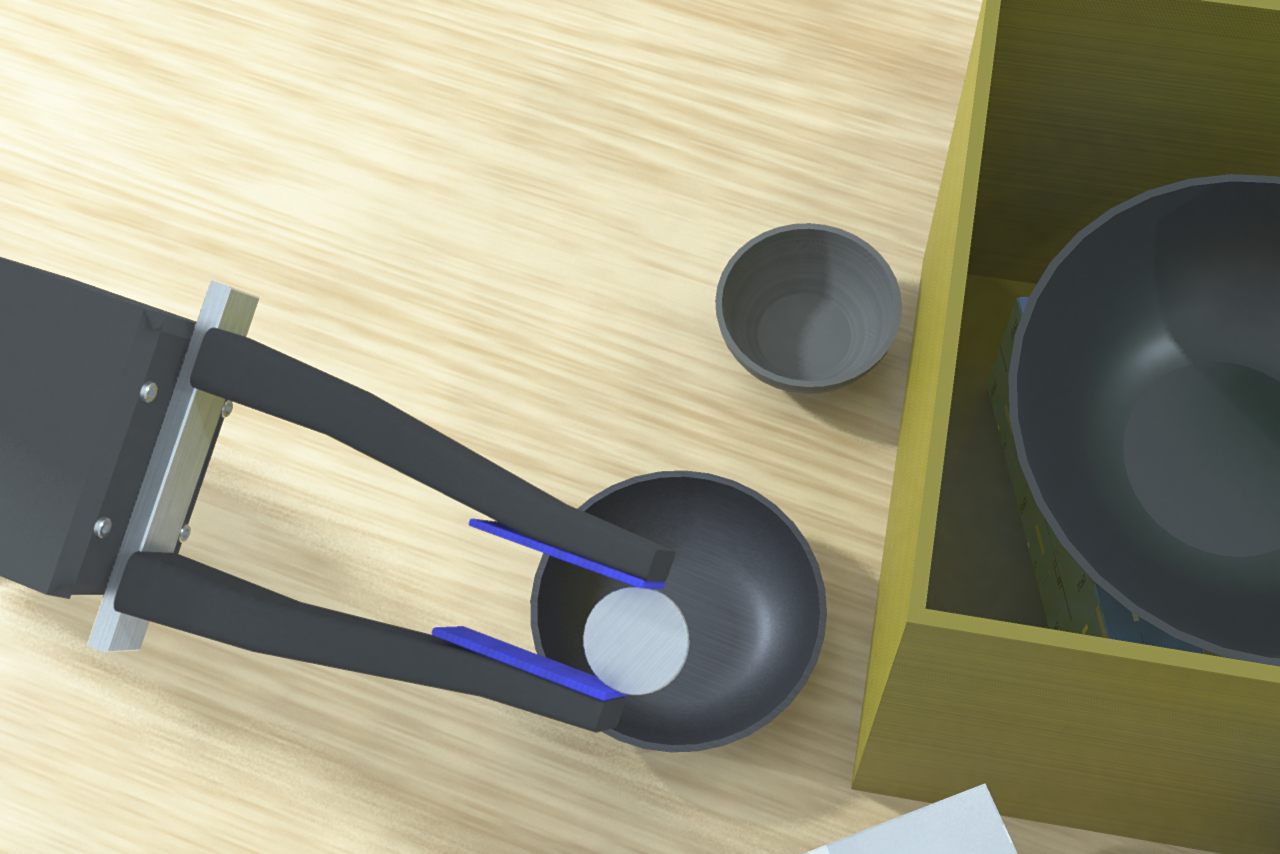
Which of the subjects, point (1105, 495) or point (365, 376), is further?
point (365, 376)

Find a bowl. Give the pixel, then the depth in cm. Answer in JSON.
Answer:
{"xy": [808, 307], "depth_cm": 85.3}

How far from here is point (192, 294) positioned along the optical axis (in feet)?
2.854

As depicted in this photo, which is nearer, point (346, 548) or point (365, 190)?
point (346, 548)

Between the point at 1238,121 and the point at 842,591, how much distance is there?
257 millimetres

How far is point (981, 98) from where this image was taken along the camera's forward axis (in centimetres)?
64.2

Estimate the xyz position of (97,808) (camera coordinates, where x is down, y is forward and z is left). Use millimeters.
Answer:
(162, 766, 231)

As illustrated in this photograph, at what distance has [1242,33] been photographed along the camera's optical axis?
0.669 m

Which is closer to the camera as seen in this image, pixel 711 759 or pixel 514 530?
pixel 514 530

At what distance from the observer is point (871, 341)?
32.85 inches

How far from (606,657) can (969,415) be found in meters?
0.449

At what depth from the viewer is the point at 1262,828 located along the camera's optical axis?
69.9 cm

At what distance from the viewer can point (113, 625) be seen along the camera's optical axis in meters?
0.438

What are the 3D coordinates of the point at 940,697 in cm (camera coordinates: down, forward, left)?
(9.4, 62.4, -10.4)

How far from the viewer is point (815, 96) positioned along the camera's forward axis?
90.8 centimetres

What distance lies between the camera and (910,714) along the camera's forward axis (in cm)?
64.8

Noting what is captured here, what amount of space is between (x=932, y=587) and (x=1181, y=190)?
0.691 feet

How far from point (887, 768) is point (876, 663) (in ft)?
0.148
